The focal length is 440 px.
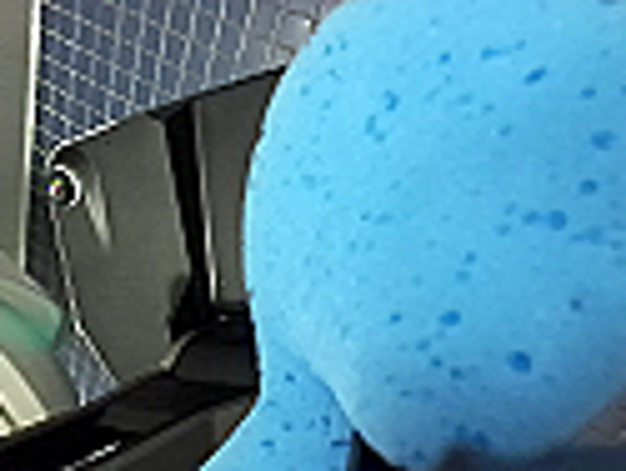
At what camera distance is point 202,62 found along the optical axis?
2.473ft

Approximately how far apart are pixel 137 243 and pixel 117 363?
0.18 meters

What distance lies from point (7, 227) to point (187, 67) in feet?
2.21

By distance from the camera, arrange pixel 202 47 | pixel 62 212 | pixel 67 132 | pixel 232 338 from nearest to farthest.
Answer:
pixel 232 338 → pixel 62 212 → pixel 202 47 → pixel 67 132

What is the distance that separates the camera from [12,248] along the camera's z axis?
3.686ft

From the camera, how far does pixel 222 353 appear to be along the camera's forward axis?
427 mm

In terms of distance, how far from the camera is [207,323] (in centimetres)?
50.8

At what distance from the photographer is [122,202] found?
1.750ft

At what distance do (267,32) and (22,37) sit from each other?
1.831 ft

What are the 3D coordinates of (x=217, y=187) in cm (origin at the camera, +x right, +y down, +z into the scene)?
(-11.0, -5.5, 51.1)

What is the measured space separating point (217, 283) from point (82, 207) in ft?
0.67

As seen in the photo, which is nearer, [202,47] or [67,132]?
[202,47]

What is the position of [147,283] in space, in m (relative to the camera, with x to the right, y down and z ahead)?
(-0.202, 0.058, 0.539)

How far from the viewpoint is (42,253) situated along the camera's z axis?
113.2 centimetres

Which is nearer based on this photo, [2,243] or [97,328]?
[97,328]

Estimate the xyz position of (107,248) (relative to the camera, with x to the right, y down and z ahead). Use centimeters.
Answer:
(-26.1, 1.6, 56.3)

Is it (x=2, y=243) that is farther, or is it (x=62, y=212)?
(x=2, y=243)

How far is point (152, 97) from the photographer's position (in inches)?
32.40

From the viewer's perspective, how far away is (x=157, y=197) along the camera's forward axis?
50.4 cm

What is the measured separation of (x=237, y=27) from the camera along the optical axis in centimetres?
70.7

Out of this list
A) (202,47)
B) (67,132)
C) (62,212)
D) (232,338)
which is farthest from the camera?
(67,132)

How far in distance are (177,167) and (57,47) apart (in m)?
0.62

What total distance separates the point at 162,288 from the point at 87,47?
59.5 cm
